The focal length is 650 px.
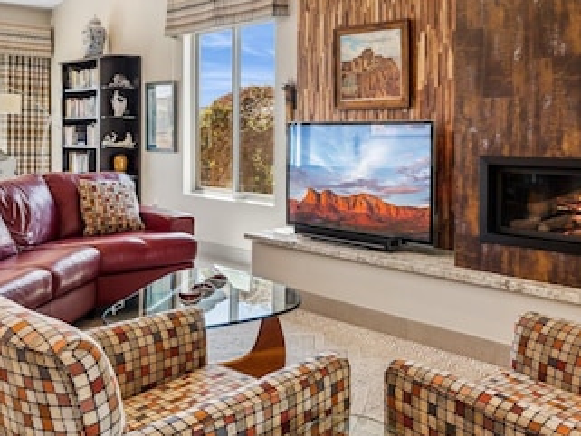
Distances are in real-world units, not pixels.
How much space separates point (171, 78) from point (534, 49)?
4.28 meters

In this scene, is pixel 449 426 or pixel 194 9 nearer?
pixel 449 426

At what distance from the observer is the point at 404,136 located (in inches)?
159

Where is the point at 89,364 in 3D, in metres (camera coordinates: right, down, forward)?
(-0.38, 0.28, 1.31)

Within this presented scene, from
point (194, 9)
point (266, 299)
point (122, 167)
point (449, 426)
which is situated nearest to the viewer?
point (449, 426)

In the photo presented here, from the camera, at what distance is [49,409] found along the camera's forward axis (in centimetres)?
132

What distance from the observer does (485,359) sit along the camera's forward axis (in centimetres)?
348

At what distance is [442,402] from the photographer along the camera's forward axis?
161cm

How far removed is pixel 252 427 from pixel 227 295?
1.62 metres

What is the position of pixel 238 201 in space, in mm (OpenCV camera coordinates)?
(-469, -157, 5966)

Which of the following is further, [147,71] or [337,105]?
[147,71]

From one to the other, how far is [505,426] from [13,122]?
8.15 metres

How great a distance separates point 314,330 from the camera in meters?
4.06

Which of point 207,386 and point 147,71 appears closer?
point 207,386

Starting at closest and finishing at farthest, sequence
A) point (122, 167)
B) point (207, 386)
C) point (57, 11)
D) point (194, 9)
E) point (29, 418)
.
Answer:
point (29, 418) → point (207, 386) → point (194, 9) → point (122, 167) → point (57, 11)

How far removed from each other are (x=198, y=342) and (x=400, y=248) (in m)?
2.12

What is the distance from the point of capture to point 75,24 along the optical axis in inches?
317

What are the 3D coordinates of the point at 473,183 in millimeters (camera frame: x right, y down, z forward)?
(1010, -192, 3552)

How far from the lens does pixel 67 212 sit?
4.74 metres

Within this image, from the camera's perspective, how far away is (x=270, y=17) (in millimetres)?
5293

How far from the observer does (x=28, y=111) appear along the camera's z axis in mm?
8492

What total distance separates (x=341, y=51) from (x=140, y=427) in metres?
3.70

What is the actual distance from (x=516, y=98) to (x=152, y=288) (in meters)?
2.09
